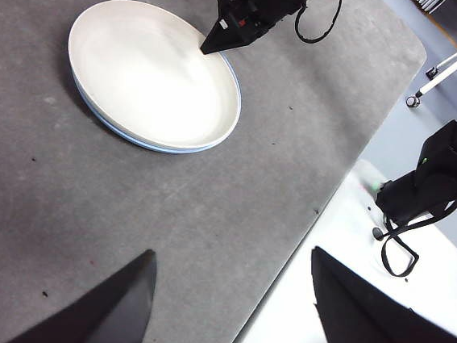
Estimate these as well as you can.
Q1. I want to point straight at the white plate at 152,73. In my camera view, up or down?
A1. Camera frame says up.

Q2. Along the gripper's pointing direction, how far is the fingertip plane from the white plate at 152,73 in millimetres?
A2. 354 millimeters more.

Q3. Operator check: the white plate at 152,73 left or right of TCP?
A3. Left, no doubt.

